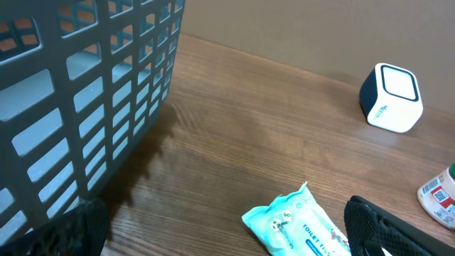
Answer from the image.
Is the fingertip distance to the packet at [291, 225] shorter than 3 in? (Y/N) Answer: N.
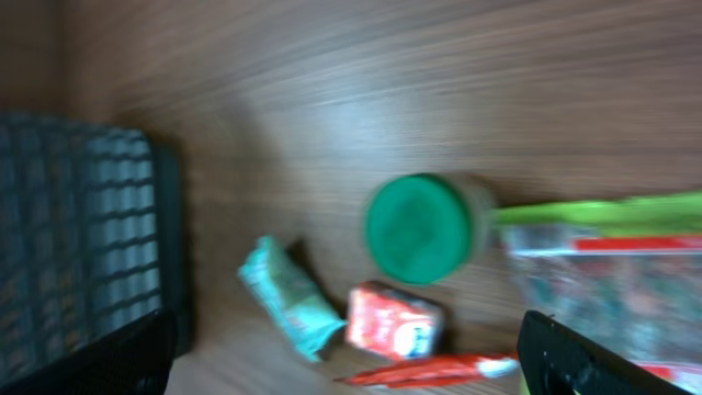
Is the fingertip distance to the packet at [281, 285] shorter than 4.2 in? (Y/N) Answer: N.
